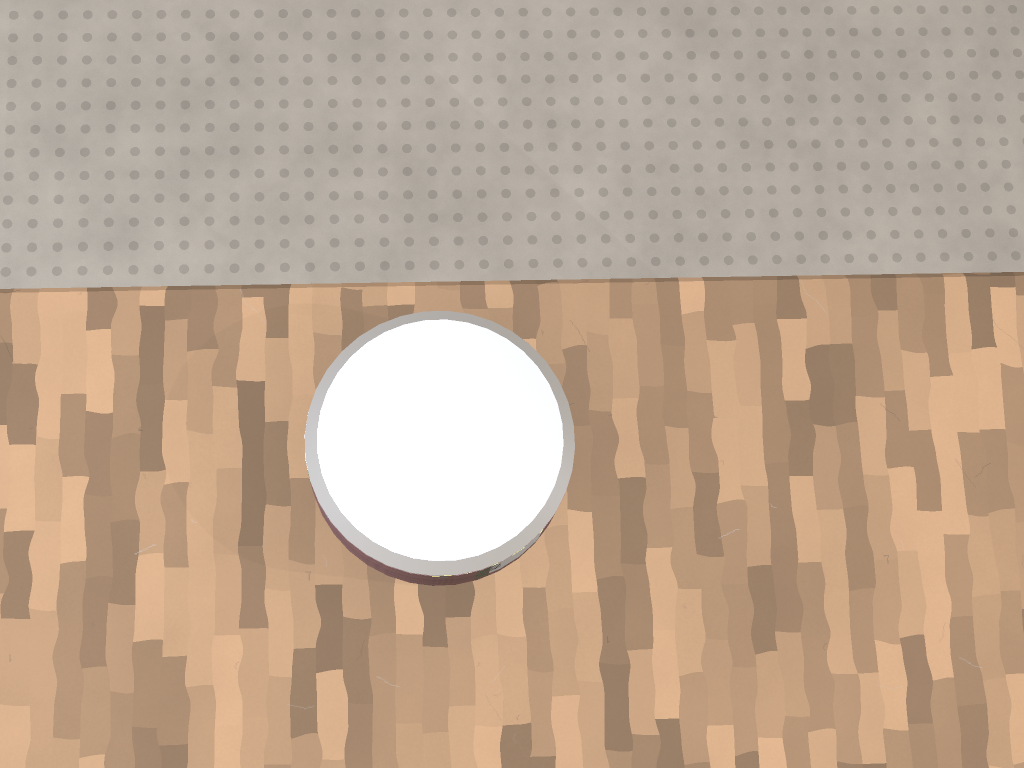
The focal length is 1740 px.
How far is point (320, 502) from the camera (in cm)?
53.9
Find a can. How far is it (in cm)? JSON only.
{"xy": [439, 447], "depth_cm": 54.2}
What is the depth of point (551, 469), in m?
0.543
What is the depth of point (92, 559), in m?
0.562
